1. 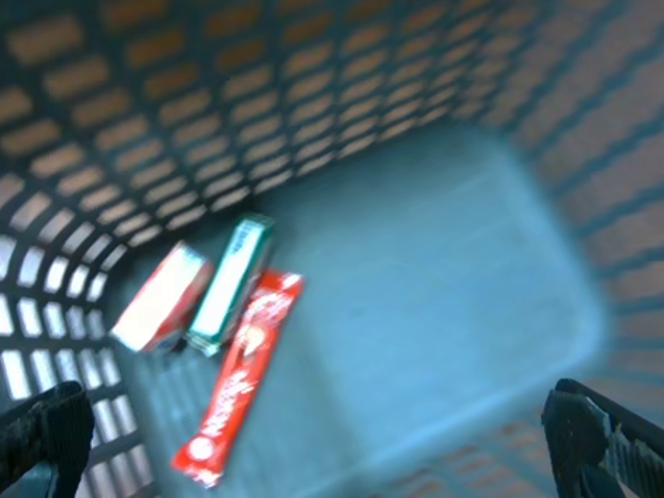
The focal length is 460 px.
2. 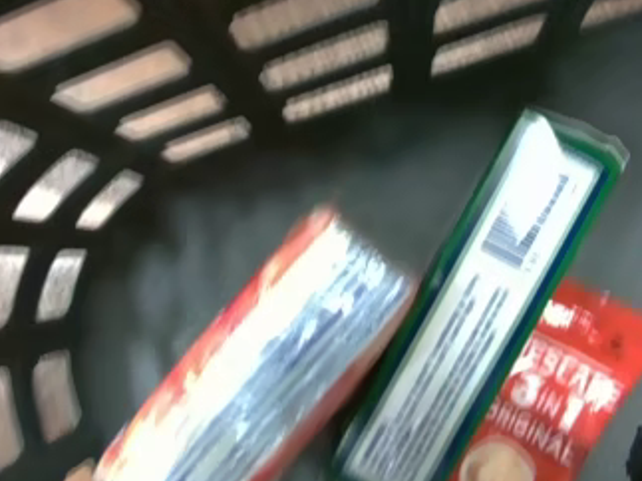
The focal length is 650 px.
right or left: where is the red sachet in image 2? right
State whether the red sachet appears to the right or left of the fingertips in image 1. left
